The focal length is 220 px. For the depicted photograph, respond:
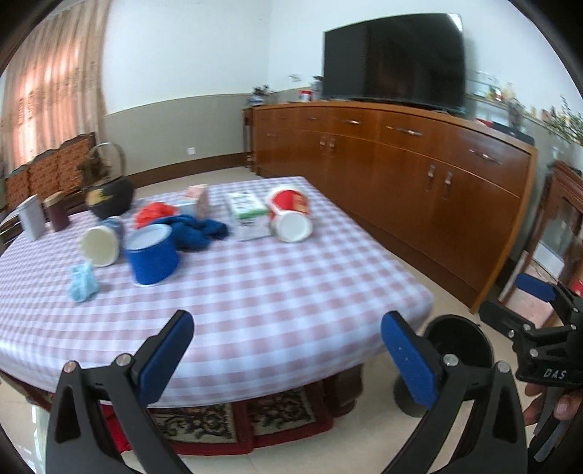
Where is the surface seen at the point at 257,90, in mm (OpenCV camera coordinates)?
(-308, -1786, 2046)

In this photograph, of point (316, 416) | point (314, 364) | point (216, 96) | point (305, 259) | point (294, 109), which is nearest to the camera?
point (314, 364)

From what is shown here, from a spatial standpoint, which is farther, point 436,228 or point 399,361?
point 436,228

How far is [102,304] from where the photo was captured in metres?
0.21

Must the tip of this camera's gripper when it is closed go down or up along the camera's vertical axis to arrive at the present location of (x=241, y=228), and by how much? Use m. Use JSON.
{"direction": "up", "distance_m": 0.064}

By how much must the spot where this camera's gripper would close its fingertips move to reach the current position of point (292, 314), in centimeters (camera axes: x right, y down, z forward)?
(0.8, 3.1, 8.8)

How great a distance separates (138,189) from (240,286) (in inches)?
102.51

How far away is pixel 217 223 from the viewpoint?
0.34 metres

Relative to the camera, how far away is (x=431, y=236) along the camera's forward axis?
0.86m

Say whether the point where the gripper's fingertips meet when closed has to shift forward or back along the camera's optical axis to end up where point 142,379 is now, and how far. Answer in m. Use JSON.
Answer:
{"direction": "back", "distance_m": 0.074}

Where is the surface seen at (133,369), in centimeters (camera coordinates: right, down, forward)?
(-5.4, 4.3, 5.8)

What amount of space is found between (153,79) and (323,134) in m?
2.06

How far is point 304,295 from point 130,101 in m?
2.75

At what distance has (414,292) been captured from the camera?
0.24 meters

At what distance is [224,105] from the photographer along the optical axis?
85.85 inches

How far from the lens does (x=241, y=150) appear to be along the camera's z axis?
8.532 feet

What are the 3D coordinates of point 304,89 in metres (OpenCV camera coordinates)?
(0.193, -1.585, 1.803)

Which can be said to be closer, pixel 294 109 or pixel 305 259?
pixel 305 259

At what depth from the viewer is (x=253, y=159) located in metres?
2.34

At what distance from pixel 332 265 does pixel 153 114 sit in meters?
2.63

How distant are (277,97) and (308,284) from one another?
2644 mm

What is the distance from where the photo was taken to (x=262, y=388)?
196mm

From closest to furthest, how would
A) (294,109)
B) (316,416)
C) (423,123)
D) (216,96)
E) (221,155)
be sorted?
1. (316,416)
2. (423,123)
3. (294,109)
4. (216,96)
5. (221,155)

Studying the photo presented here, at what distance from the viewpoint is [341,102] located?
3.478 feet

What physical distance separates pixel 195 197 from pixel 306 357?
0.32m

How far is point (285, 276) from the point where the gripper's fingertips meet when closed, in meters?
0.14

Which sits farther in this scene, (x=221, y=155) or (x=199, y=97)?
(x=221, y=155)
